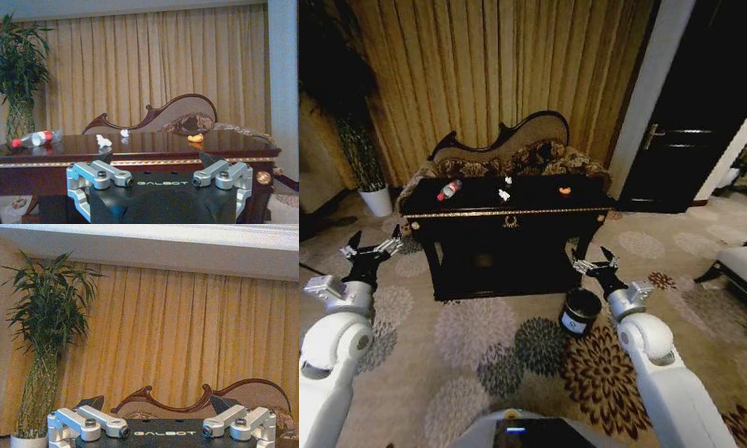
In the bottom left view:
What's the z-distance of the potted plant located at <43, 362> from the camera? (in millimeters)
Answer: 2079 millimeters
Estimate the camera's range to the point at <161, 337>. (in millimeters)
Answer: 2814 millimeters
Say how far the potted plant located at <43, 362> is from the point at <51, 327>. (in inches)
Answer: 13.6 inches
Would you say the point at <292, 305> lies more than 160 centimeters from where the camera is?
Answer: Yes
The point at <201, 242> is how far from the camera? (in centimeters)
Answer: 213.1 centimeters
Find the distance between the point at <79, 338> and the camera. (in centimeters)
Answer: 283.0 centimeters
